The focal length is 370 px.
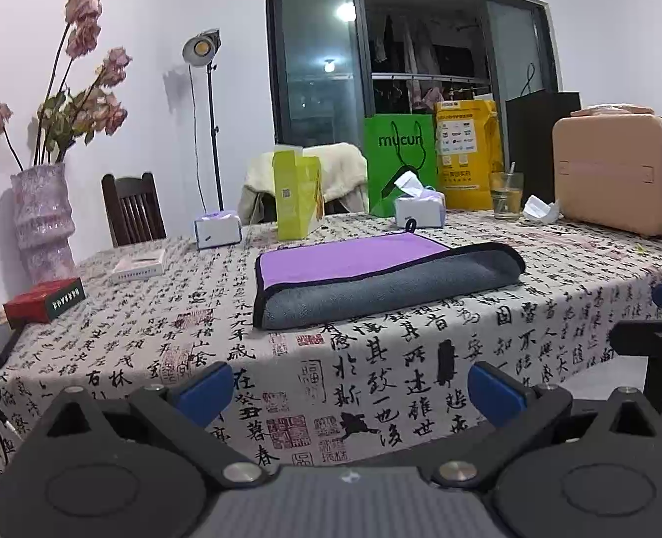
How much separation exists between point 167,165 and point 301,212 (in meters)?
1.341

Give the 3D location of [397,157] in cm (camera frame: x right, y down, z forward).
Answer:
(17.1, -28.9, 91.8)

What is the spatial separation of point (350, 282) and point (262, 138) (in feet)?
6.685

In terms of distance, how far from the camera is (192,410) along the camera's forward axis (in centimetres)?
10.8

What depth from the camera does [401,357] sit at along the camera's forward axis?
0.307 meters

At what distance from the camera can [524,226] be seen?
692 mm

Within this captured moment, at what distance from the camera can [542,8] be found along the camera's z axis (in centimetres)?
221.0

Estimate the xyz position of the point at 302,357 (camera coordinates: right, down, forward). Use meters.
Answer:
(-0.024, 0.072, 0.295)

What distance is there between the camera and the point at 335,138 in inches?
95.65

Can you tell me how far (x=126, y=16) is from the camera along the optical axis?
3.564ft

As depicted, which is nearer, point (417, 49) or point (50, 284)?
point (50, 284)

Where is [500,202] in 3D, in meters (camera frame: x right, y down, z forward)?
(0.389, -0.154, 0.776)

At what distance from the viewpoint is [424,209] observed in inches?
29.01

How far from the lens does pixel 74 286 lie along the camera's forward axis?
1.562 feet

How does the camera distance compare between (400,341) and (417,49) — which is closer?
(400,341)

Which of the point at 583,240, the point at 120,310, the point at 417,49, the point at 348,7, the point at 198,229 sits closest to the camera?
the point at 120,310

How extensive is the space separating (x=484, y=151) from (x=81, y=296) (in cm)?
98.1

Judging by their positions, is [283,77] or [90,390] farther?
[283,77]

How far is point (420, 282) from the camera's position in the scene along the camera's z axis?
14.13 inches

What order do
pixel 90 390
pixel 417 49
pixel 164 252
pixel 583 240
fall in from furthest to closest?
pixel 417 49 > pixel 164 252 > pixel 583 240 > pixel 90 390

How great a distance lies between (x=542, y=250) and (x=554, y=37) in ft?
10.193

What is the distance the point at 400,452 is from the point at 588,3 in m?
3.884

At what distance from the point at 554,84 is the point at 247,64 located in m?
2.463
